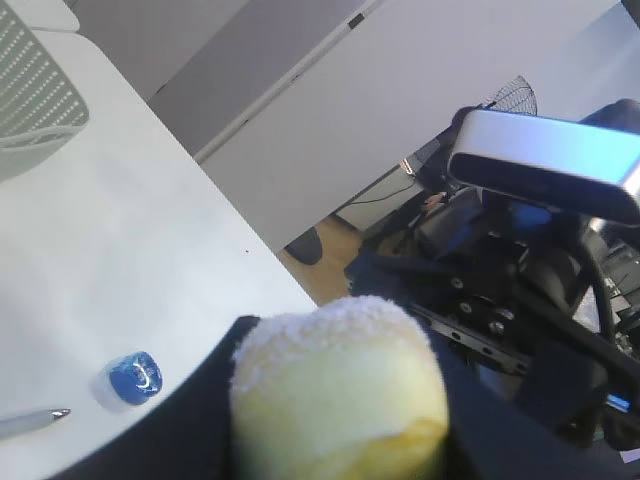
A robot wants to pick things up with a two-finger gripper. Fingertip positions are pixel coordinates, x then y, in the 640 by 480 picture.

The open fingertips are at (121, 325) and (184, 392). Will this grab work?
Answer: No

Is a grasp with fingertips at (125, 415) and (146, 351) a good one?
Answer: Yes

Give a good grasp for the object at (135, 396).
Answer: [[112, 351], [154, 410]]

